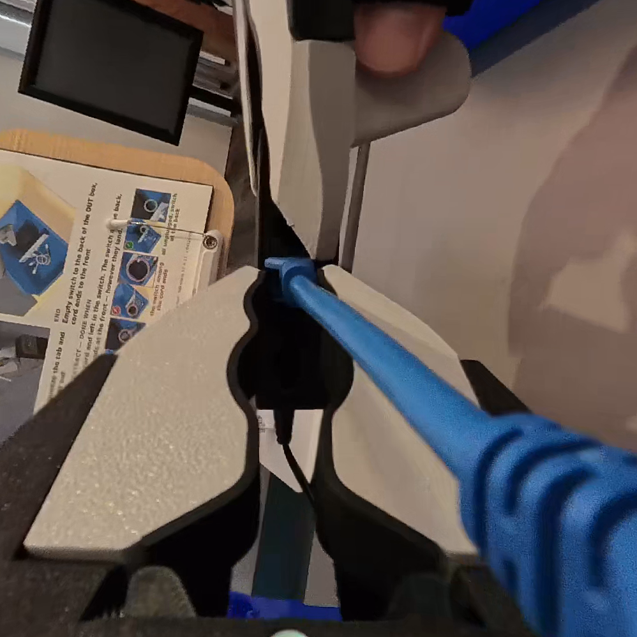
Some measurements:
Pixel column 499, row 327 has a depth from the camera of 32 centimetres.
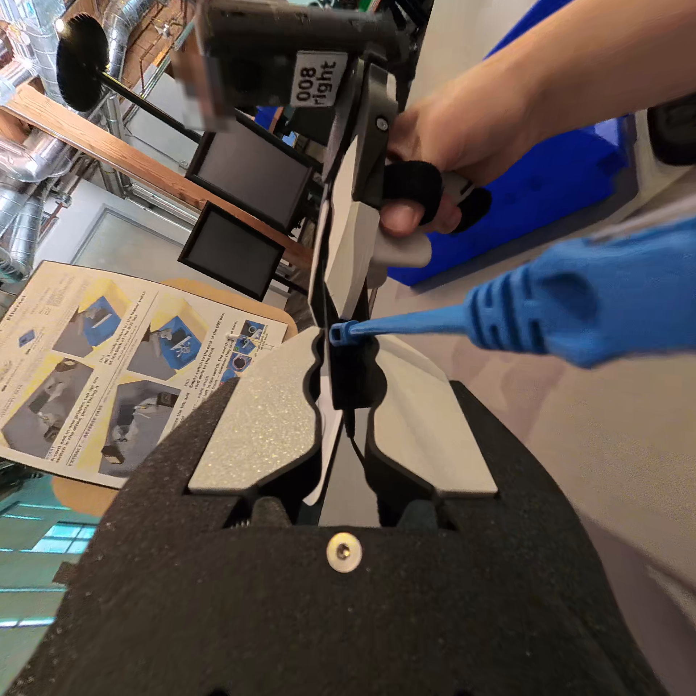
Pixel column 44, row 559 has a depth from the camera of 453 centimetres.
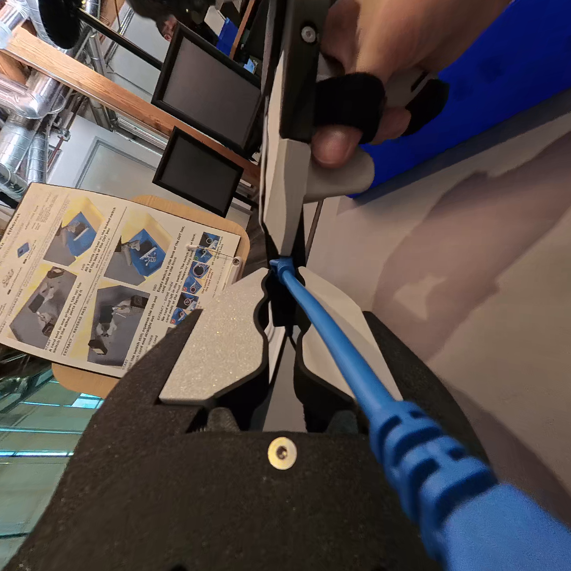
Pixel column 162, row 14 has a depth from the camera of 14 centimetres.
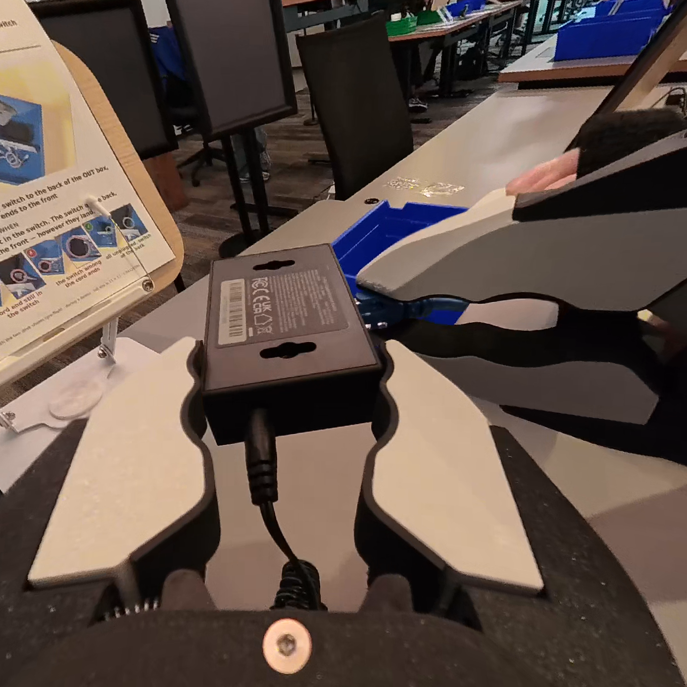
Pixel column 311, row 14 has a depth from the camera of 231 centimetres.
